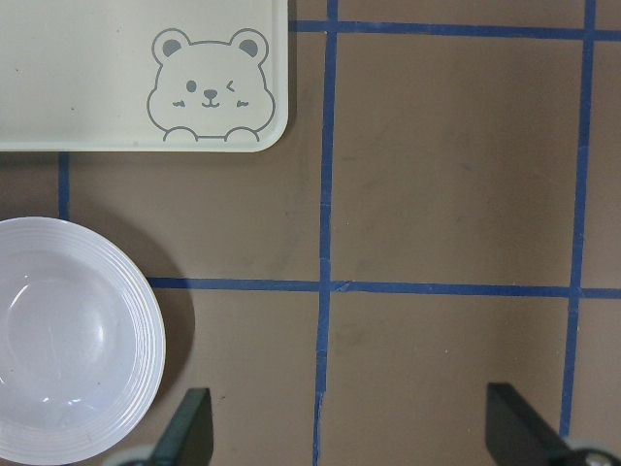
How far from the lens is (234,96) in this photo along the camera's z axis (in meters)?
0.408

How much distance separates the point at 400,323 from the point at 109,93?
342mm

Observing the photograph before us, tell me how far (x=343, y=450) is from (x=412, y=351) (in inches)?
4.65

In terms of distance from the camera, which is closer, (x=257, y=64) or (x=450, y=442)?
(x=257, y=64)

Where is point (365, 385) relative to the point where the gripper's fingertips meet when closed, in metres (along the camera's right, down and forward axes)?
(0.039, 0.087, 0.271)

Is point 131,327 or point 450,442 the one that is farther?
point 450,442

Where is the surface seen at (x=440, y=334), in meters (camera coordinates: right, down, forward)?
(0.122, 0.095, 0.428)

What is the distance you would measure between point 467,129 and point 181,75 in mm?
264

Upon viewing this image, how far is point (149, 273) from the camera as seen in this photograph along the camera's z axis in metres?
0.422

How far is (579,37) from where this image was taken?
1.341ft

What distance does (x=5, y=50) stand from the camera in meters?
0.404

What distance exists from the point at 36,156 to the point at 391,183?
1.076 ft

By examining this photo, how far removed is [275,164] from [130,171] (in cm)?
13.3

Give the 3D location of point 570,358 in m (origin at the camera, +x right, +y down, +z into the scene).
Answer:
(0.247, 0.119, 0.431)

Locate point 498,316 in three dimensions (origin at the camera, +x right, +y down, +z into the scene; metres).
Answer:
(0.177, 0.078, 0.427)

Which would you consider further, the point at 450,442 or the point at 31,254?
the point at 450,442

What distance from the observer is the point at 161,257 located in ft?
1.382

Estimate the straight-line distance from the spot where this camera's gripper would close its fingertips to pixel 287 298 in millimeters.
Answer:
266

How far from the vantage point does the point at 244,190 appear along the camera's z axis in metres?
0.417

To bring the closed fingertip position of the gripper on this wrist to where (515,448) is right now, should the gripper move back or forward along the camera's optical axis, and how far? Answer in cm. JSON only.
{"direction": "back", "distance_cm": 3.6}

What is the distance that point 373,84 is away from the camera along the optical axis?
41.1 cm

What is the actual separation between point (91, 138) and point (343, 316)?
0.932 feet

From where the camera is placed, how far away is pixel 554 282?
0.425 m

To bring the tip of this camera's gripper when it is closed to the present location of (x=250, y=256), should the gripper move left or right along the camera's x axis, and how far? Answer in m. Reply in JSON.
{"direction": "left", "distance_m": 0.069}

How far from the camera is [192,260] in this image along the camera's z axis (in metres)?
0.421
